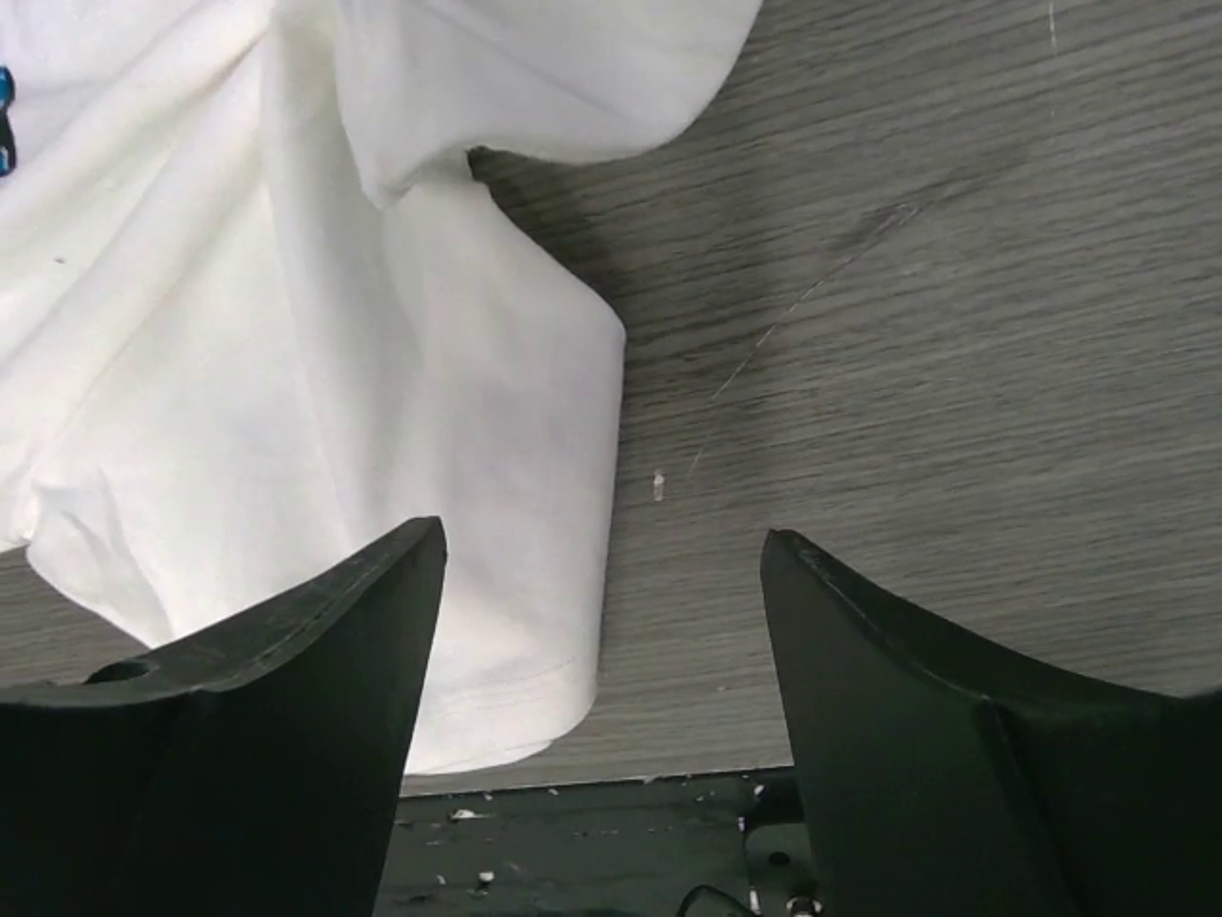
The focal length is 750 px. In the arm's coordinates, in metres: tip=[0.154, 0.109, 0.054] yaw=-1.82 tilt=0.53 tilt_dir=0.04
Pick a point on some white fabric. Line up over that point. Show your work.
White fabric: pixel (287, 342)
Spot straight below the gripper: (632, 466)
Gap right in the image: about -0.090 m
Gap up in the image: about 0.029 m
Image right, in the arm's axes = (cos(yaw), sin(yaw)) = (cos(-1.82), sin(-1.82)) = (-0.247, -0.969)
Image up, in the arm's axes = (-sin(yaw), cos(yaw)) = (0.969, -0.247)
Move = gap right * image right + gap up * image up = -0.090 * (-0.247, -0.969) + 0.029 * (0.969, -0.247) = (0.050, 0.080) m
Goal = tip + move = (0.154, 0.109) + (0.050, 0.080) = (0.204, 0.189) m
Length of the move = sqrt(0.050^2 + 0.080^2) = 0.094 m
Lined up to begin with (within 0.02 m)? 0.094 >= 0.02, so no
